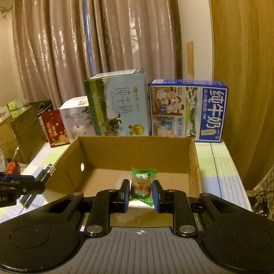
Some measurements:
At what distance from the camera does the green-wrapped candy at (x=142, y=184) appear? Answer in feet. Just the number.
0.4
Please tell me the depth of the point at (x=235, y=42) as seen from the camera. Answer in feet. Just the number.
1.4
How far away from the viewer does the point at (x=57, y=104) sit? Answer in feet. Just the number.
4.9
